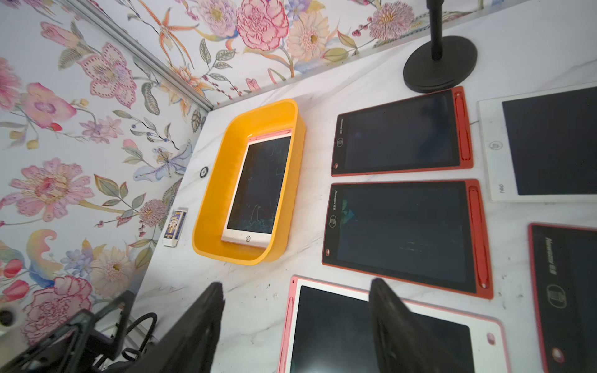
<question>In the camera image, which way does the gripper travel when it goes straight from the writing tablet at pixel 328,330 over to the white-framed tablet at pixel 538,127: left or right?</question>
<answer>Right</answer>
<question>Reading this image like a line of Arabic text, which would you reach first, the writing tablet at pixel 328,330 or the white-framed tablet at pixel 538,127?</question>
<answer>The white-framed tablet</answer>
